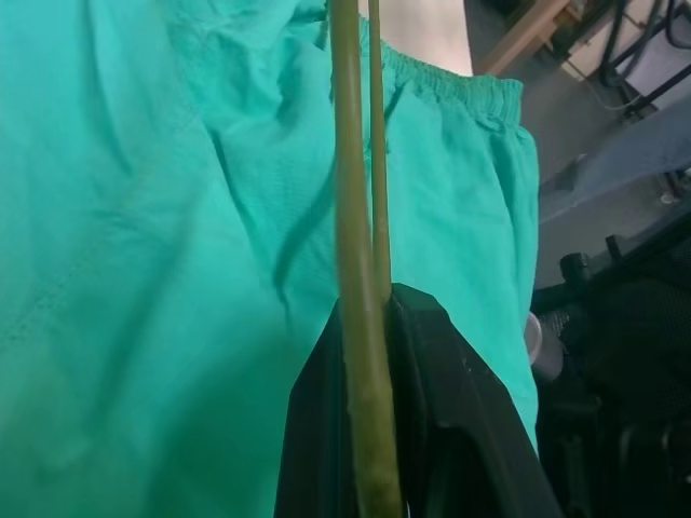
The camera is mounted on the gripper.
I'd like the distance from the camera to the point at (92, 203).
Its depth is about 10.4 centimeters.
Is it the point at (530, 454) or the point at (219, 289) that's farther from the camera?
The point at (219, 289) is the more distant one.
For this image, determine the depth of the point at (472, 233).
19.5 centimeters from the camera.
Depth check: which is nearer the camera, the point at (162, 405) or the point at (294, 87)?
The point at (162, 405), by the look of it.
What is the distance between the camera and the point at (239, 173)?
I'd say 13.2 centimeters.
